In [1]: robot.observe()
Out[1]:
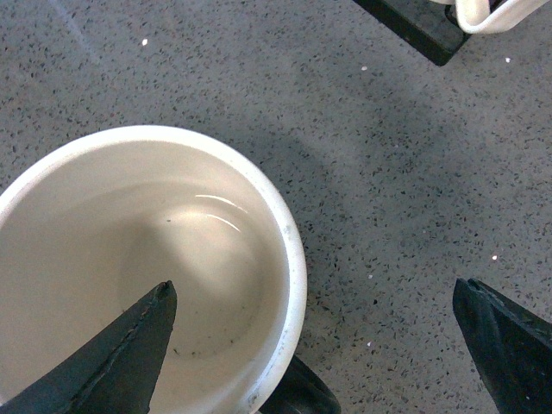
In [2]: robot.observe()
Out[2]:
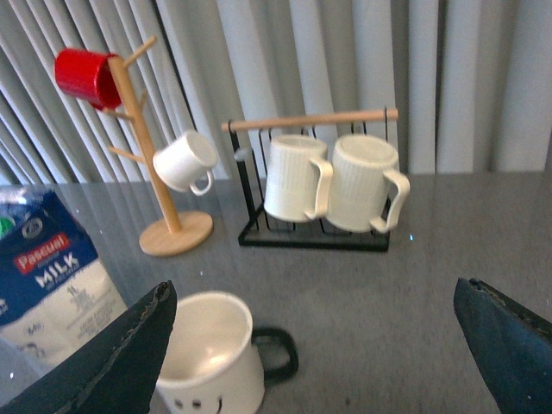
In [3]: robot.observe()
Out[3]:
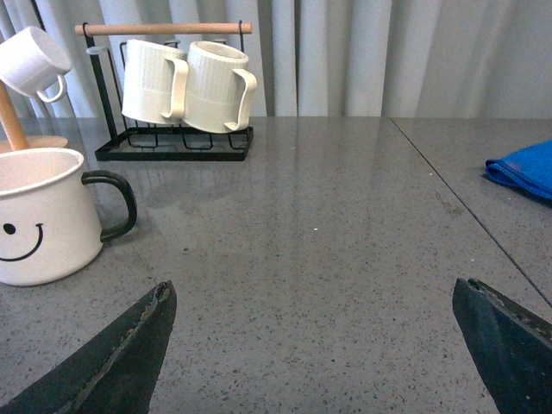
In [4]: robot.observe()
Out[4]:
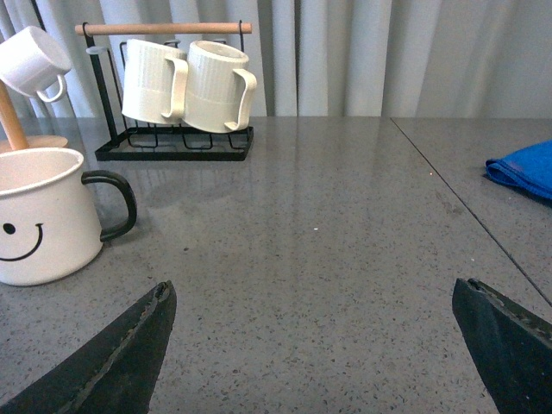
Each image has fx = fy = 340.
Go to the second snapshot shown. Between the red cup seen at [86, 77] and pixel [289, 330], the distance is 42.4cm.
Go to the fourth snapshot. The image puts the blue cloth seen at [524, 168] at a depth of 40.2cm.
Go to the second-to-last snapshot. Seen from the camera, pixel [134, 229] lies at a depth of 34.5cm.
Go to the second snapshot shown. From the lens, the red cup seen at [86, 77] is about 46.2cm away.
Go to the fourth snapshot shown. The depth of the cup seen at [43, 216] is 24.5cm.
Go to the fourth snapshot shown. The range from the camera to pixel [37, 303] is 25.7cm.
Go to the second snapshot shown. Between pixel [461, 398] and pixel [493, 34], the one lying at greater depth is pixel [493, 34].
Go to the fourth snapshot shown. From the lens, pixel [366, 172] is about 46.2cm away.
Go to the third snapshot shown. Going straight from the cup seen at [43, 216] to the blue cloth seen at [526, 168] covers 49.1cm.
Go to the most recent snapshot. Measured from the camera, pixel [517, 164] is 41.1cm away.
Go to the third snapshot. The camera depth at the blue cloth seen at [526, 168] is 40.1cm.
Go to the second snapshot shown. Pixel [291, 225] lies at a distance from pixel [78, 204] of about 56.1cm.
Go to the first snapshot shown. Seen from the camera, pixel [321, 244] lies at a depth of 19.3cm.
